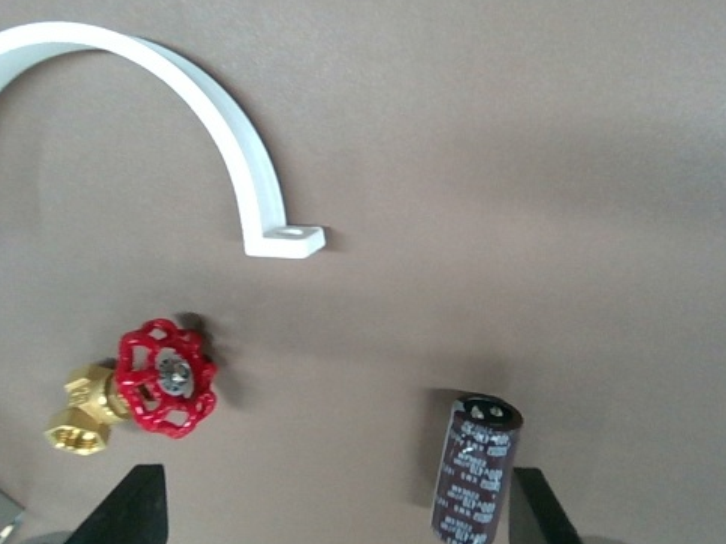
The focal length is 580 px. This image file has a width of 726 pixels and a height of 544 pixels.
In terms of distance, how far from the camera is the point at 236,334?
0.894ft

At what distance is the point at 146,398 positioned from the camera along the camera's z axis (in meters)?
0.239

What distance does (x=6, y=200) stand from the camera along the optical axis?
0.274 meters

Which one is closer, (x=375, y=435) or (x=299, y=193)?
(x=299, y=193)

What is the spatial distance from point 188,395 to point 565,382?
0.164 metres

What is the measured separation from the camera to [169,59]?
0.736ft

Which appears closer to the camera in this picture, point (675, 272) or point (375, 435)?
point (675, 272)

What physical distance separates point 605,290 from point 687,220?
41 mm

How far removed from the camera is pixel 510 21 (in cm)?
21.8

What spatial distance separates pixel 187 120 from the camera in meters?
0.249

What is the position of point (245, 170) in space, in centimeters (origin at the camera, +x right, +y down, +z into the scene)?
(-4.5, -3.9, 22.7)

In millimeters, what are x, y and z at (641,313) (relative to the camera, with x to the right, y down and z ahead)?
(115, 17, 238)

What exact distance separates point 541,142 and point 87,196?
0.200 m

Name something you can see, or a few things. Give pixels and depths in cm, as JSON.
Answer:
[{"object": "valve", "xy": [145, 388], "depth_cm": 23.9}, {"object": "dark cylindrical capacitor", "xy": [477, 472], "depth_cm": 23.8}]

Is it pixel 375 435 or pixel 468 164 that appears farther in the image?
pixel 375 435

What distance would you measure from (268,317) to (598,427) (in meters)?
0.156

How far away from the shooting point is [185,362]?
0.256m

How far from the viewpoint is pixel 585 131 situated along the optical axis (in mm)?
224
